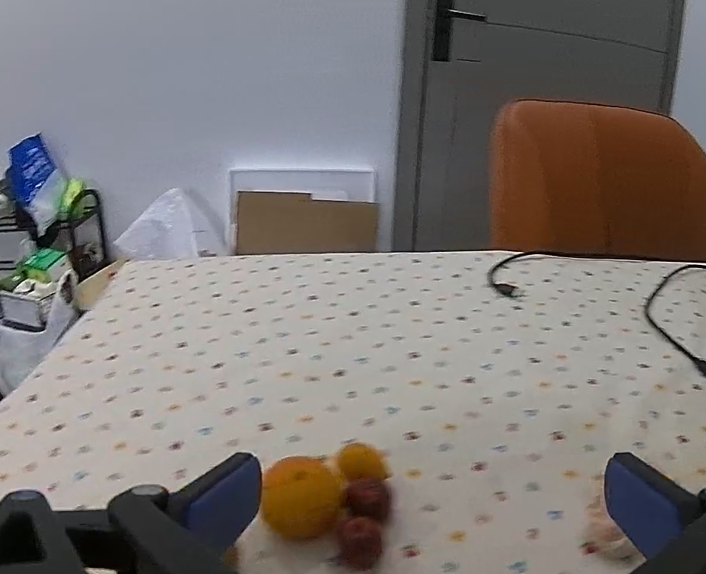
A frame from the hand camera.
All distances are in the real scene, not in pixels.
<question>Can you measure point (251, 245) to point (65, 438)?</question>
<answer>About 1.46 metres.</answer>
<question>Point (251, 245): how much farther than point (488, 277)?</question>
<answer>About 1.22 metres.</answer>
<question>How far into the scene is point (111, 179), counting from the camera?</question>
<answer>About 1.74 metres.</answer>
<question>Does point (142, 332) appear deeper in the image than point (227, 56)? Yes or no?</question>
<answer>No.</answer>
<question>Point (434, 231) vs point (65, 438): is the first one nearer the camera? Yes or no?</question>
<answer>No.</answer>
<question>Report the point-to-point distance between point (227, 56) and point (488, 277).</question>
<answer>About 1.36 metres.</answer>
